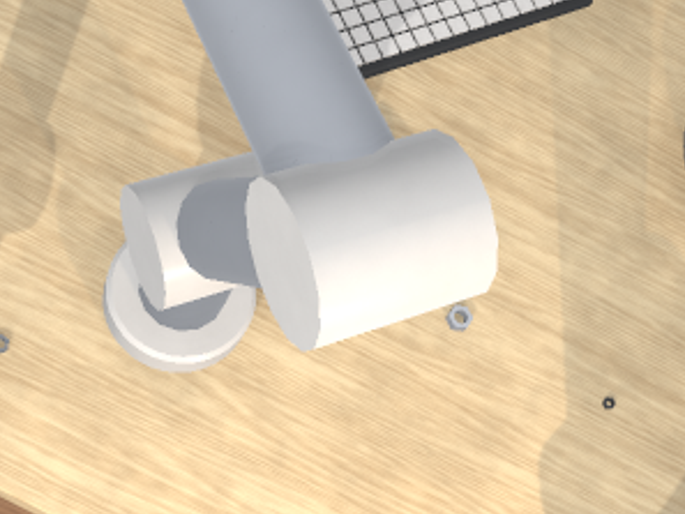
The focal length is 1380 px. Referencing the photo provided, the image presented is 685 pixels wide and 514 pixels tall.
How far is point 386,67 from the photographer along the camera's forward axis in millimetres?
1248

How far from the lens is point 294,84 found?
70.9 cm

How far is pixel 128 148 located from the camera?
117.1cm

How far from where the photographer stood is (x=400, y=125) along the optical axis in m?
1.244

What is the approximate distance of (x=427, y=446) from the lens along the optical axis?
3.752ft

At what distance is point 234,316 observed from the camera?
3.623 feet

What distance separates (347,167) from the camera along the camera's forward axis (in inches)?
26.77
